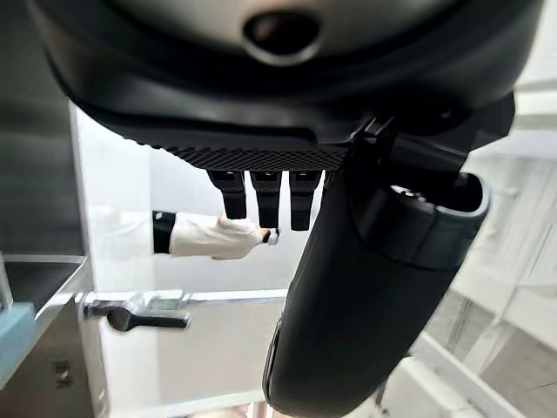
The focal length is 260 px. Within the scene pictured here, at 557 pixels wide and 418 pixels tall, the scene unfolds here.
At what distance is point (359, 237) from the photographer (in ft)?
0.235

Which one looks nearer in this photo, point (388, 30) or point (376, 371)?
point (388, 30)

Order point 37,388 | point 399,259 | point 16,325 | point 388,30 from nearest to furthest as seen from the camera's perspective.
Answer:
point 388,30 < point 399,259 < point 16,325 < point 37,388

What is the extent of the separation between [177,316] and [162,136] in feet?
1.178

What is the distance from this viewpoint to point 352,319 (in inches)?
3.27

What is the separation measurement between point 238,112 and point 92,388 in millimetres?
542

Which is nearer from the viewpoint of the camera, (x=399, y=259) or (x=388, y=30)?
(x=388, y=30)

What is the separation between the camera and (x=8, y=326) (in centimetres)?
20.3

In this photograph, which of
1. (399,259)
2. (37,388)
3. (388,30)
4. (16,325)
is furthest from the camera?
(37,388)

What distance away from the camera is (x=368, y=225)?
0.229 feet

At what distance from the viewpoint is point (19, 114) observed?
0.976 ft

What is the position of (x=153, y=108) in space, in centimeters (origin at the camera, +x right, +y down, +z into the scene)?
(-3.2, -2.5, 6.0)

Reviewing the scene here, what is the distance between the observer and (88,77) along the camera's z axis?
5.4cm

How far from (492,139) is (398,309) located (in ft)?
0.166

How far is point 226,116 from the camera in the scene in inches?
2.44

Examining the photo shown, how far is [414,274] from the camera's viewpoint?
0.071m

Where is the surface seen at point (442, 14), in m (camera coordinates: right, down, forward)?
(0.024, -0.033, 0.043)

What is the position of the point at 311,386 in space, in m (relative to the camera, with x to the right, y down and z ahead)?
(0.007, 0.060, 0.095)

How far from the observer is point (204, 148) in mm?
78

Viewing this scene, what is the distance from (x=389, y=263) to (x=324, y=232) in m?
0.020

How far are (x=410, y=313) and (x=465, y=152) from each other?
0.046 m

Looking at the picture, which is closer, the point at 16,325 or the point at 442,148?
the point at 442,148
